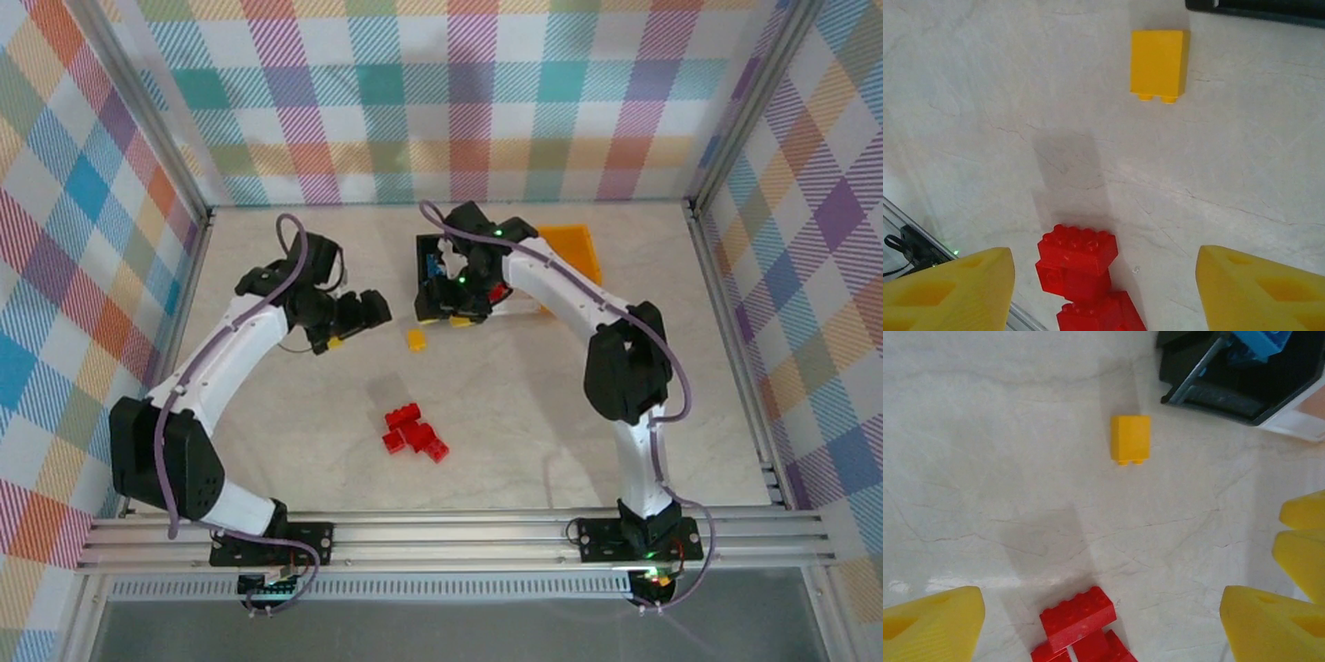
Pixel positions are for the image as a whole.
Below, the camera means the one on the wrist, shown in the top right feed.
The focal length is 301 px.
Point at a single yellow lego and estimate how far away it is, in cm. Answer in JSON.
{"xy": [1158, 62], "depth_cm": 17.8}
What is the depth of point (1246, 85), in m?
0.172
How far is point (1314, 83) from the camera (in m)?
0.155
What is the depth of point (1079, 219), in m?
0.274
